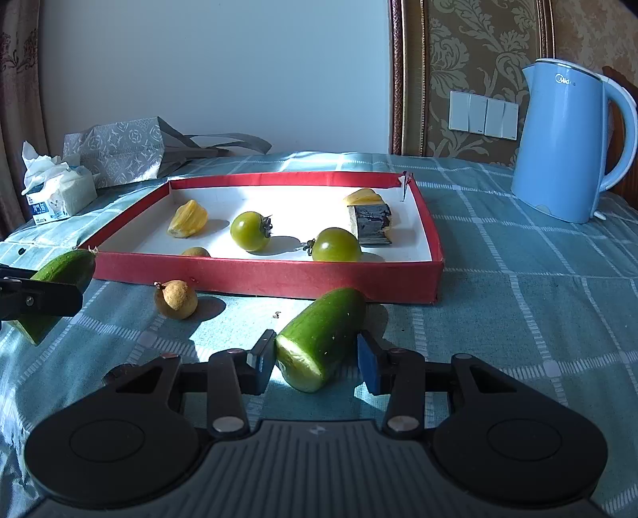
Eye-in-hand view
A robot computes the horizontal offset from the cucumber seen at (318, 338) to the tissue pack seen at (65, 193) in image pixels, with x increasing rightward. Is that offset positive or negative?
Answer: negative
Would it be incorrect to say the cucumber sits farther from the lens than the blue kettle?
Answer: yes
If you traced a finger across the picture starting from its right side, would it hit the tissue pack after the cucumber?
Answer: yes
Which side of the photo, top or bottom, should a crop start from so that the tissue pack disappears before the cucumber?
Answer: top
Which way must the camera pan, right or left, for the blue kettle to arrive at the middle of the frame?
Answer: right
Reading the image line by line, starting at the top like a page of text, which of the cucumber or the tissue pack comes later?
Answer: the cucumber
